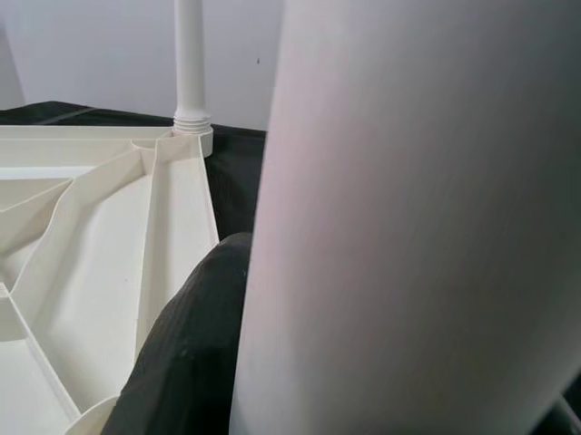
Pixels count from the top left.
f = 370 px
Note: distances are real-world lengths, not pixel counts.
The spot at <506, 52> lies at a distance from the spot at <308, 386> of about six centimetres.
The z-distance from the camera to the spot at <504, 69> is four centimetres.
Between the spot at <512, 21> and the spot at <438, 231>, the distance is three centimetres.
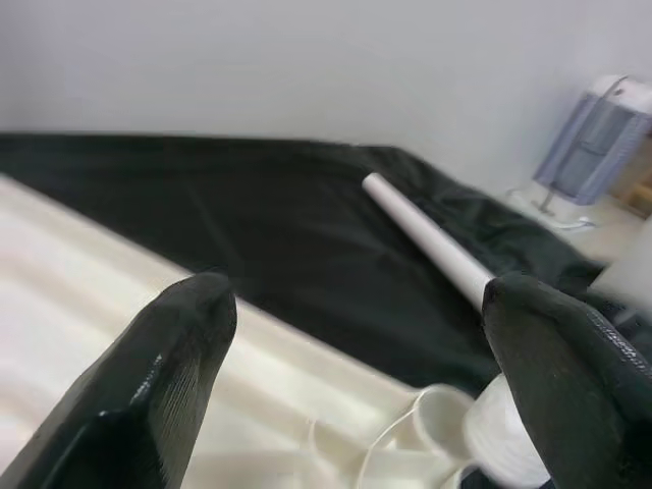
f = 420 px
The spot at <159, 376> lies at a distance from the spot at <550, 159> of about one hundred eighteen centimetres.
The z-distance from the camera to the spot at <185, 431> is seven centimetres.
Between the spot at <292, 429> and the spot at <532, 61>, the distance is ninety-one centimetres.
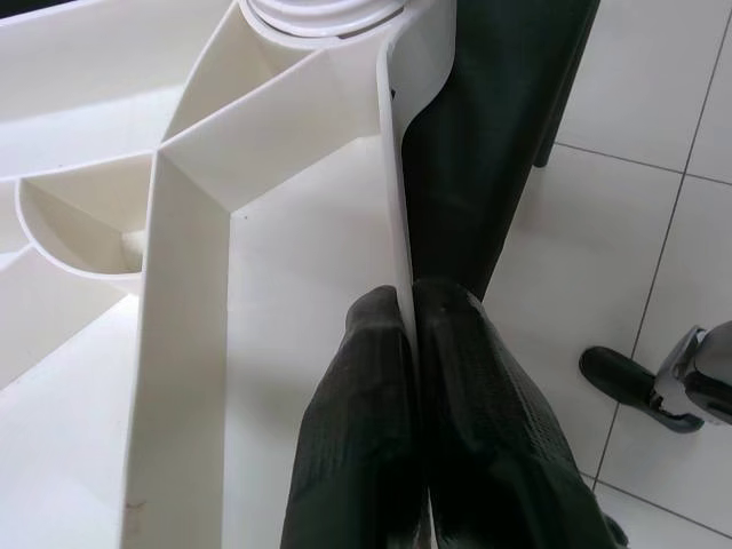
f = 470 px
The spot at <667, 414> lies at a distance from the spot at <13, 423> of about seventy-eight centimetres.
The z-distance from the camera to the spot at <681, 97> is eighty-five centimetres.
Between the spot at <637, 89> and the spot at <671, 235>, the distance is twenty-nine centimetres.
